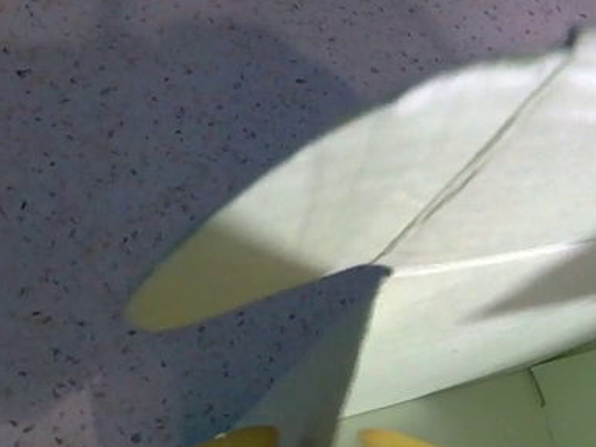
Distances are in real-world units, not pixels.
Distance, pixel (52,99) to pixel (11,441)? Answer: Measured point to point, pixel (52,99) and pixel (11,441) are 11.9 centimeters apart.
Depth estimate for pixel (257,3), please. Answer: The image puts pixel (257,3) at a depth of 27.5 centimeters.
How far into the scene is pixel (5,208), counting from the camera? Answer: In this image, the depth of pixel (5,208) is roughly 20.4 centimeters.
